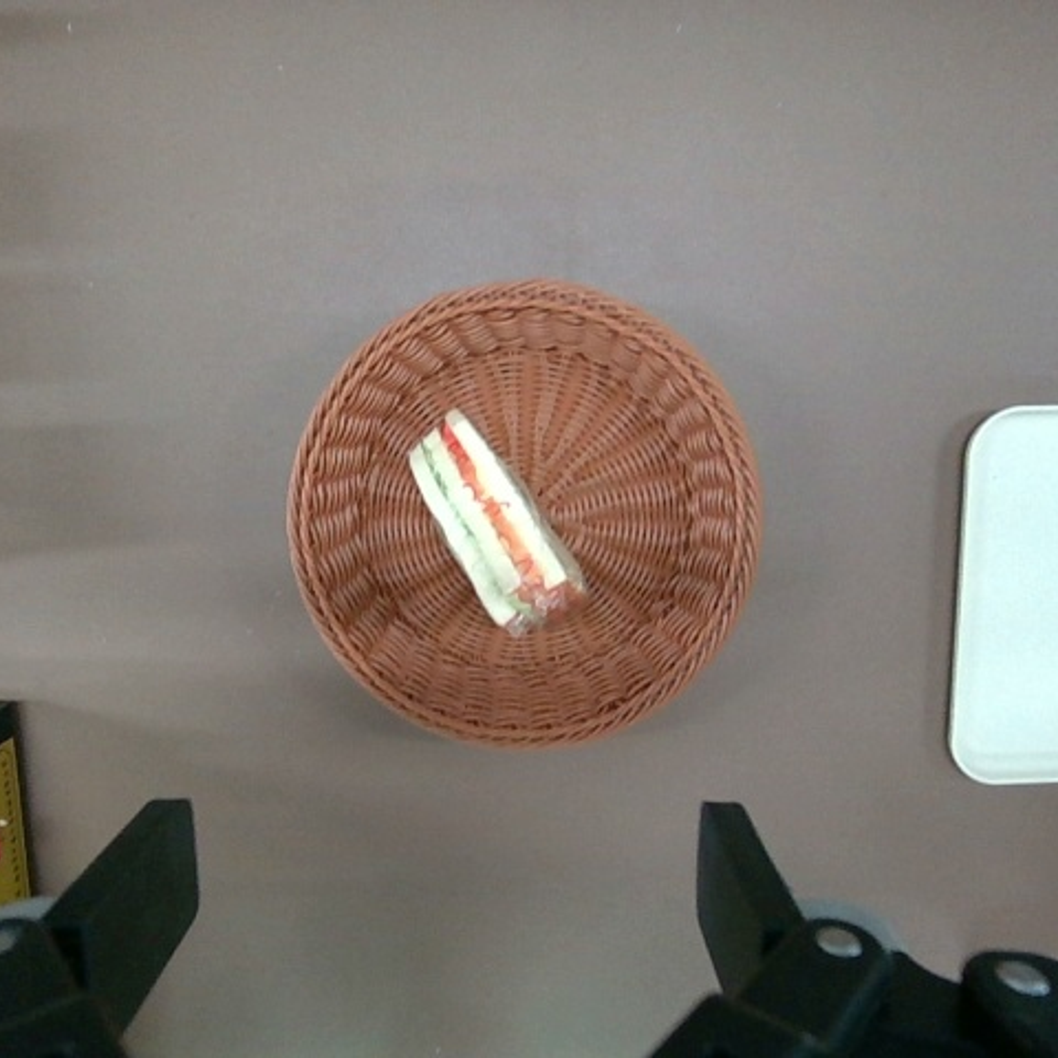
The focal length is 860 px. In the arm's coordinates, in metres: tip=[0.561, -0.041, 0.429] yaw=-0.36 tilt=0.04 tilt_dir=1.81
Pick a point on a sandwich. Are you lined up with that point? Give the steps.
Sandwich: pixel (494, 527)
Where the gripper would land: (504, 558)
Gap right in the picture ~ -0.005 m
Gap up in the picture ~ 0.015 m
Picture right, in the arm's axes = (cos(yaw), sin(yaw)) = (cos(-0.36), sin(-0.36)) = (0.936, -0.352)
Picture up, in the arm's axes = (-sin(yaw), cos(yaw)) = (0.352, 0.936)
Move = gap right * picture right + gap up * picture up = -0.005 * (0.936, -0.352) + 0.015 * (0.352, 0.936) = (0.001, 0.016) m
Target = tip + move = (0.561, -0.041) + (0.001, 0.016) = (0.562, -0.025) m
Length of the move = sqrt(0.001**2 + 0.016**2) = 0.016 m
Lined up (within 0.02 m)? 0.016 < 0.02, so yes
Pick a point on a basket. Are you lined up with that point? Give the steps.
Basket: pixel (688, 441)
Where the gripper would land: (504, 558)
Gap right in the picture ~ 0.116 m
Gap up in the picture ~ 0.061 m
Picture right, in the arm's axes = (cos(yaw), sin(yaw)) = (cos(-0.36), sin(-0.36)) = (0.936, -0.352)
Picture up, in the arm's axes = (-sin(yaw), cos(yaw)) = (0.352, 0.936)
Move = gap right * picture right + gap up * picture up = 0.116 * (0.936, -0.352) + 0.061 * (0.352, 0.936) = (0.130, 0.016) m
Target = tip + move = (0.561, -0.041) + (0.130, 0.016) = (0.691, -0.025) m
Length of the move = sqrt(0.130**2 + 0.016**2) = 0.131 m
Lined up (within 0.02 m)? 0.131 >= 0.02, so no
